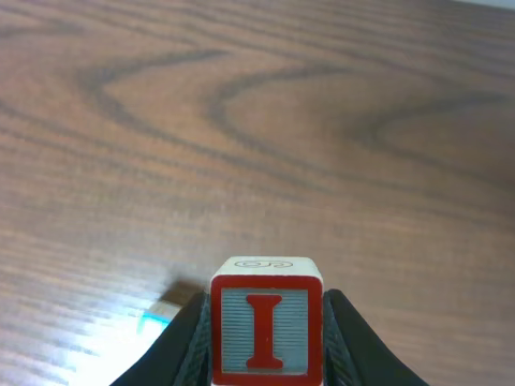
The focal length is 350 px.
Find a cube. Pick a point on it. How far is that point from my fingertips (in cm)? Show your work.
Where the fingertips would meet: at (261, 319), depth ≈ 9.5 cm
Cube: at (266, 288), depth ≈ 8.0 cm
Ahead = object depth - fingertip depth = 8.0 - 9.5 = -1.5 cm
Right of the fingertips ≈ 0.1 cm
Down from the fingertips ≈ -1.2 cm
Straight-line distance = √(ahead² + right² + down²) = √((-1.5)² + 0.1² + (-1.2)²) = 1.9 cm
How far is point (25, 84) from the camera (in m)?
0.25
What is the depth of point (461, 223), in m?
0.24
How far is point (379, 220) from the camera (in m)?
0.24
